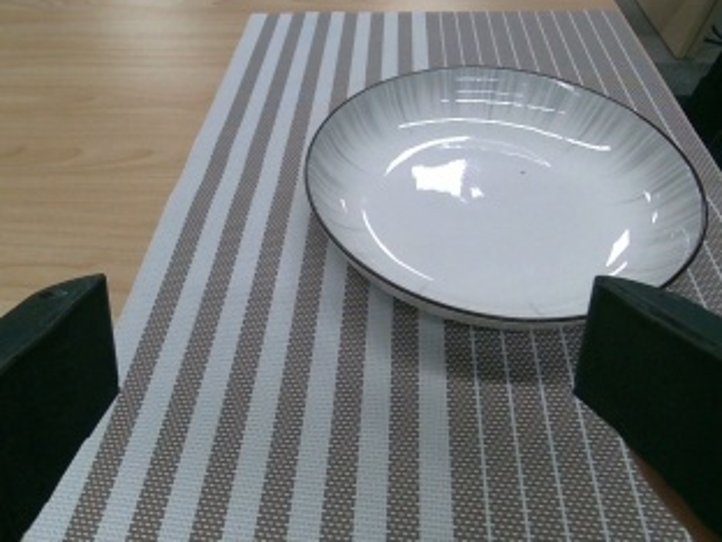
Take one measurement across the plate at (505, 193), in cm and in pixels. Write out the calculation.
True span: about 17.6 cm
Opposite edges: (307, 180), (704, 210)
Span in the image = sqrt((704 - 307)^2 + (210 - 180)^2) = 398 px
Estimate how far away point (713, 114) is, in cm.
122.3
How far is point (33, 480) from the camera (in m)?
0.07
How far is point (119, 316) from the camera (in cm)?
24.1
